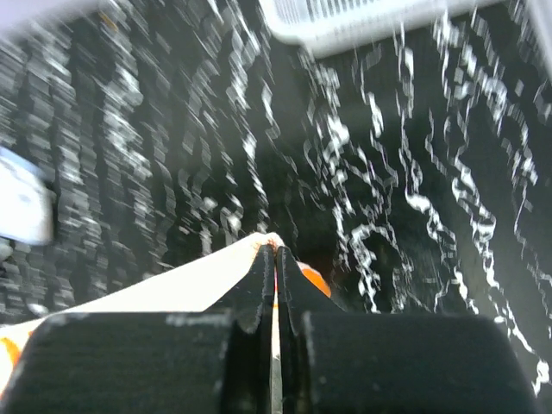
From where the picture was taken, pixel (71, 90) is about 582 mm away.
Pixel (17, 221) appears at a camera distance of 540 mm.
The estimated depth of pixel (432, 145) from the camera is 419 mm.
